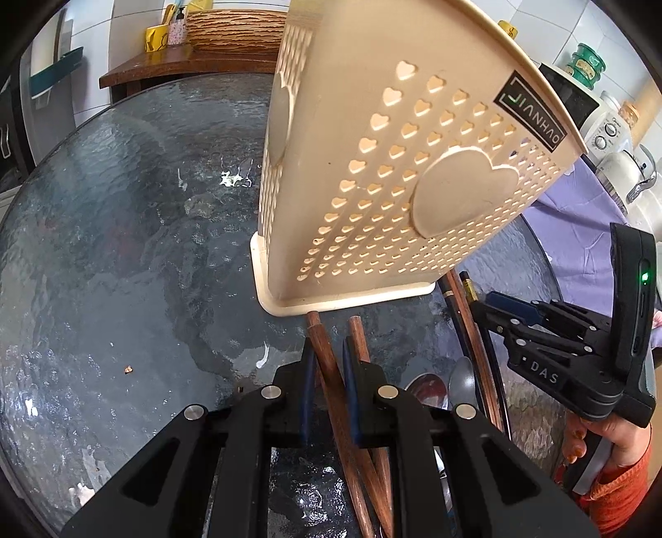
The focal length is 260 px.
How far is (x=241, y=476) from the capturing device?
0.138 feet

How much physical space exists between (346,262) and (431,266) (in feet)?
0.206

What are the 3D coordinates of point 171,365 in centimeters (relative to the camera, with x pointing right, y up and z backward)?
(-8.5, -4.7, -11.0)

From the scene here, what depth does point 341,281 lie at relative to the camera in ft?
0.431

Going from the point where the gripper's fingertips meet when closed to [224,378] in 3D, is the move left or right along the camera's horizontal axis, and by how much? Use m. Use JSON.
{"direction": "left", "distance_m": 0.056}

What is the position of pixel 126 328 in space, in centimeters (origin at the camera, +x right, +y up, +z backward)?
(-11.8, -2.9, -10.9)

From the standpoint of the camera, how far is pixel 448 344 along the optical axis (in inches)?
6.75

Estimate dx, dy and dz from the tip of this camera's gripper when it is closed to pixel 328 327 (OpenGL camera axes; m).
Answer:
(-0.001, 0.005, -0.020)

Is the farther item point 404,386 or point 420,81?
point 404,386

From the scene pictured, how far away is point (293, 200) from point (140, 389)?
12.4 centimetres

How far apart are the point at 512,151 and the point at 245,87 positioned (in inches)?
16.42

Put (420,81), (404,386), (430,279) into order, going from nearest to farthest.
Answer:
1. (420,81)
2. (404,386)
3. (430,279)

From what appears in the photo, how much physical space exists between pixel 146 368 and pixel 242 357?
2.24 inches

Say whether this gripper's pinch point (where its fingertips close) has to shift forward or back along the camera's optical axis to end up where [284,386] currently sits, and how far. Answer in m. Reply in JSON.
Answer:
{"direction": "back", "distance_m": 0.048}

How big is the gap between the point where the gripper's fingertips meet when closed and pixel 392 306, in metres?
0.063

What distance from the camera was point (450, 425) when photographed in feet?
0.201

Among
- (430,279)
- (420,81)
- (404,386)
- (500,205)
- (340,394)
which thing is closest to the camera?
(420,81)

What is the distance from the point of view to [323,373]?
0.402 ft

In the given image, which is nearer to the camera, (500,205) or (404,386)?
(500,205)

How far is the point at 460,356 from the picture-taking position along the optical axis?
0.557 ft

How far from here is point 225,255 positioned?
0.154m

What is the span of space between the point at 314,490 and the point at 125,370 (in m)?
0.120

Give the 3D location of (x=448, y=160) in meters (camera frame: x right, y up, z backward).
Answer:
(0.035, 0.035, -0.064)

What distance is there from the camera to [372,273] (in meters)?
0.132

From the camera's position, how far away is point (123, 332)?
0.352ft

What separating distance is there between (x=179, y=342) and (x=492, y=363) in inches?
8.86

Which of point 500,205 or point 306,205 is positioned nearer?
point 306,205
